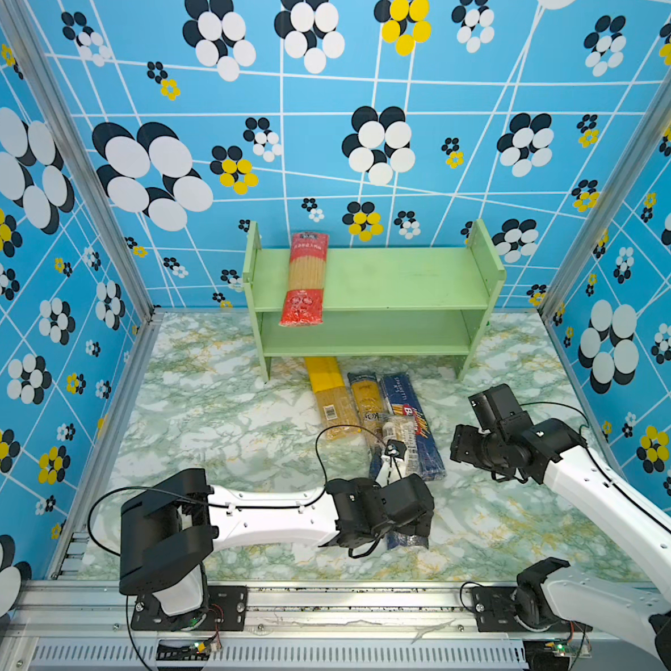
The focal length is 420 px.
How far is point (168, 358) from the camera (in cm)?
112.1
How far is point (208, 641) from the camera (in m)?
0.708
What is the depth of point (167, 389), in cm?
106.0
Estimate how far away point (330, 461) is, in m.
0.936
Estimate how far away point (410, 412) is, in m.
0.967
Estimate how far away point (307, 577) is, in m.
0.788
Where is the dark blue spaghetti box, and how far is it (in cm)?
(399, 398), 99.3 cm
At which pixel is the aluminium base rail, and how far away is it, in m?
(298, 627), 0.737 m
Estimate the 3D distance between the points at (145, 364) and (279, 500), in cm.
75.4
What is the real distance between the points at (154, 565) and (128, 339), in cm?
88.0
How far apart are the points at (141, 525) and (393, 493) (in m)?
0.329
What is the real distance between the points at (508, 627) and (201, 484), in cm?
63.2
